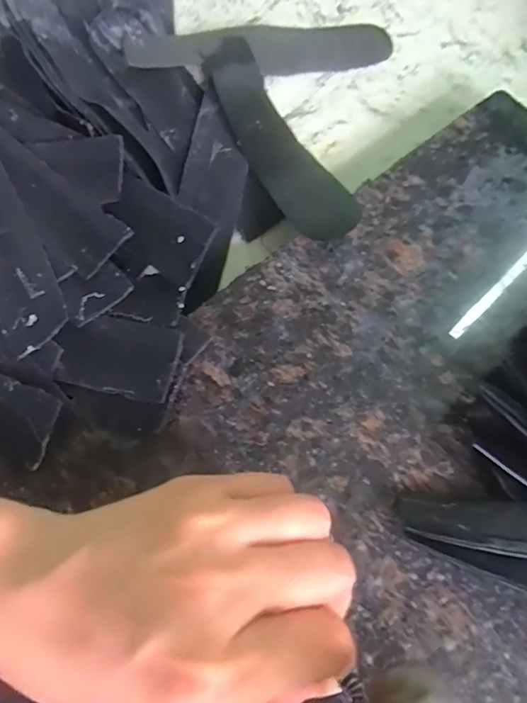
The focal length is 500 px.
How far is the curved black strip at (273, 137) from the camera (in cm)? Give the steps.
Endpoints: (213, 52), (341, 237)
Real span: about 13.6 cm
Span in pixels = sqrt((341 - 213)^2 + (237 - 52)^2) = 225 px
Depth = focal length * real span / span in pixels = 500 * 13.6 / 225 = 30.2 cm
